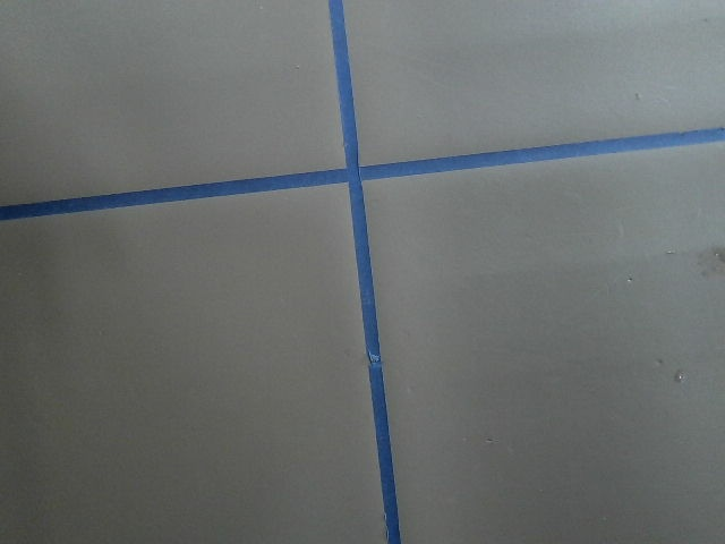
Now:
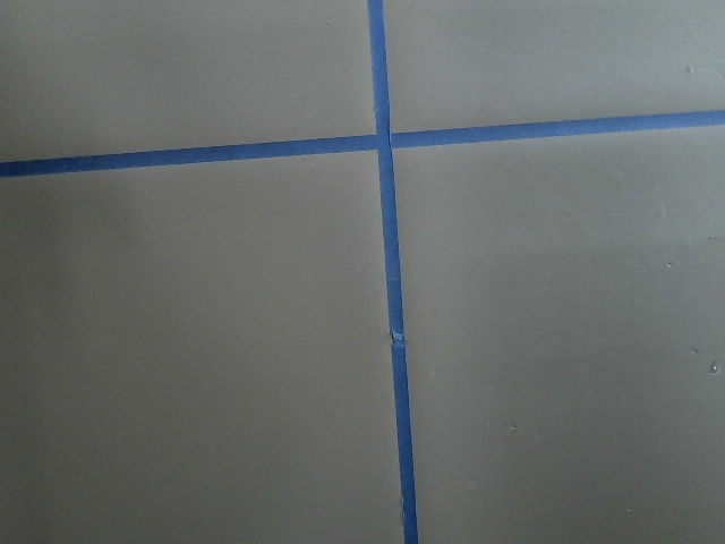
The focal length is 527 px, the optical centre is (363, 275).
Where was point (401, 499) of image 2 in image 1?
[384, 514]
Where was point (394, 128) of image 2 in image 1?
[363, 162]
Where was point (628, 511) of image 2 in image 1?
[603, 519]
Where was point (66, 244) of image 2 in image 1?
[58, 281]
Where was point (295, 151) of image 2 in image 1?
[270, 186]
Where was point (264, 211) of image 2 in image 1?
[244, 243]
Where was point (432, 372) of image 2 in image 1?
[408, 390]
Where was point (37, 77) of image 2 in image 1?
[29, 126]
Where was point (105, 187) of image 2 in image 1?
[94, 226]
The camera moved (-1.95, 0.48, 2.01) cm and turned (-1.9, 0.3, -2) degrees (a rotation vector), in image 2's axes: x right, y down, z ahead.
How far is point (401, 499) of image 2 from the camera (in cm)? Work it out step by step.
Match in image 1: (384, 514)
Lens distortion: small
Without the rotation = (384, 514) rotated by (1.9, -0.3, 2) degrees = (373, 494)
Disparity in x = 373 − 401 = -28 px
Pixels from centre = 373 − 363 = 10 px
Depth = (focal length × move right − pixels from centre × move ahead) ÷ disparity = (527 × (-1.95) − 10 × 2.01) ÷ (-28) = (-1027.65 − 20.1) ÷ (-28) = -1047.75 ÷ (-28) = 37.4 cm
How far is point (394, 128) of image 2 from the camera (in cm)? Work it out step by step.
Match in image 1: (363, 162)
Lens distortion: small
Without the rotation = (363, 162) rotated by (1.9, -0.3, 2) degrees = (365, 144)
Disparity in x = 365 − 394 = -29 px
Pixels from centre = 365 − 363 = 2 px
Depth = (focal length × move right − pixels from centre × move ahead) ÷ disparity = (527 × (-1.95) − 2 × 2.01) ÷ (-29) = (-1027.65 − 4.02) ÷ (-29) = -1031.67 ÷ (-29) = 35.6 cm
